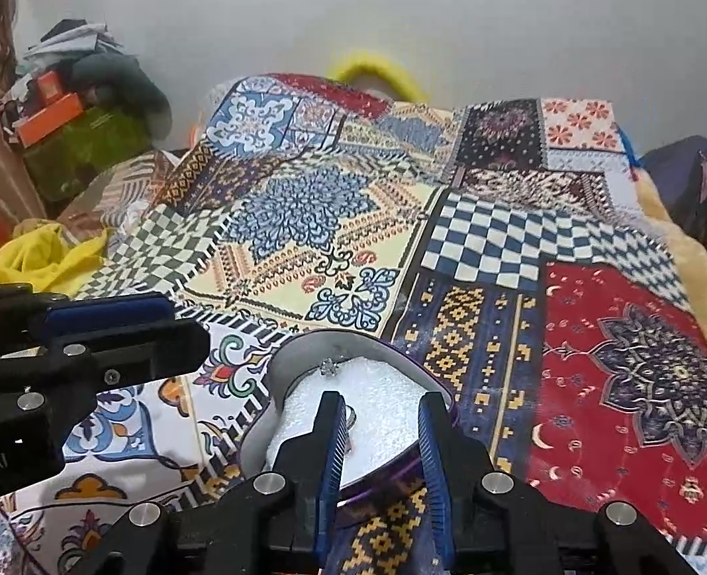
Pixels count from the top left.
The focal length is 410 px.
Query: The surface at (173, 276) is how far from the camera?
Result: 12.5 inches
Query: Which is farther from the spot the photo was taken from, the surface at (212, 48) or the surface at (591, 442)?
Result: The surface at (212, 48)
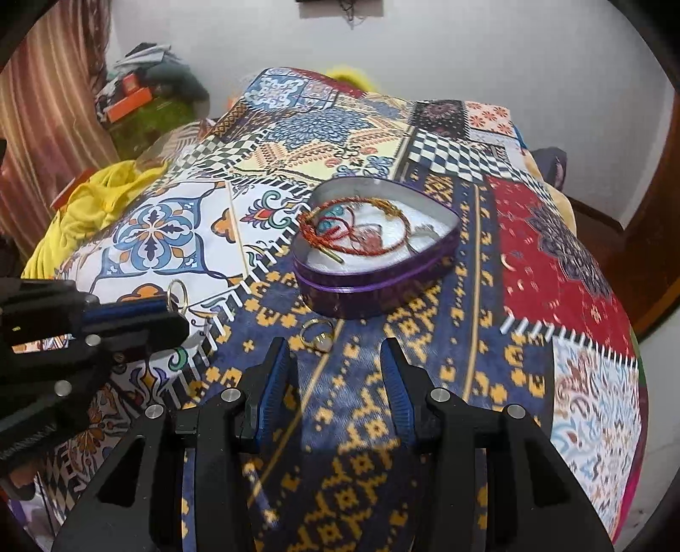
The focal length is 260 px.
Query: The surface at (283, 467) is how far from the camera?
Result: 3.6 inches
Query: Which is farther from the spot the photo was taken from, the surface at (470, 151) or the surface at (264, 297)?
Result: The surface at (470, 151)
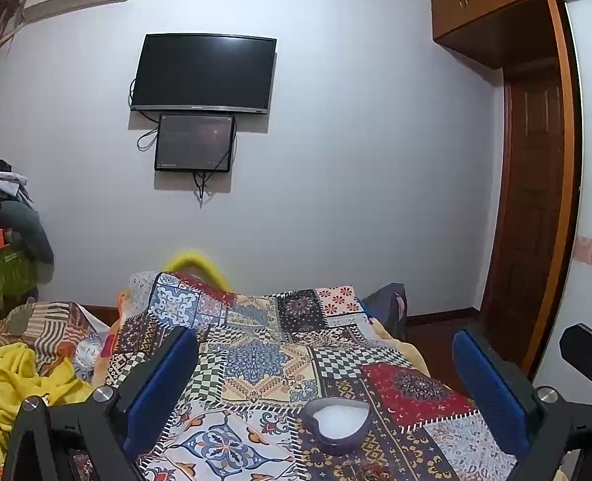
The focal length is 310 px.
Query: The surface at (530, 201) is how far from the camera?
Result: 62.2 inches
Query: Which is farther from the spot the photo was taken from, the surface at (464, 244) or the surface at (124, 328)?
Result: The surface at (464, 244)
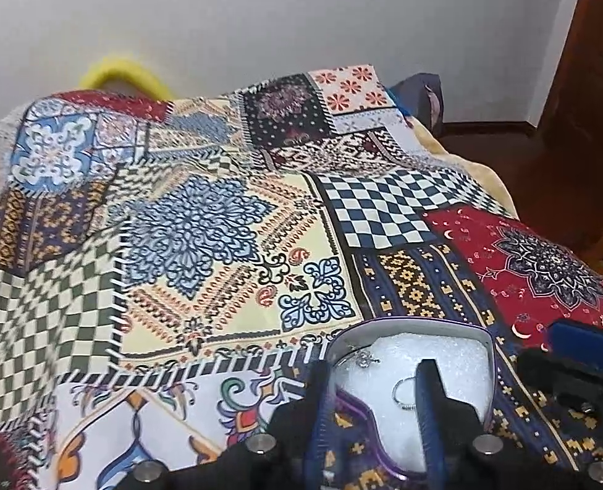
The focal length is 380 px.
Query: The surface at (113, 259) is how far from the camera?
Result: 10.9 inches
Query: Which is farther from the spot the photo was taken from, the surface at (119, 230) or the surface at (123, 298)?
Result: The surface at (119, 230)
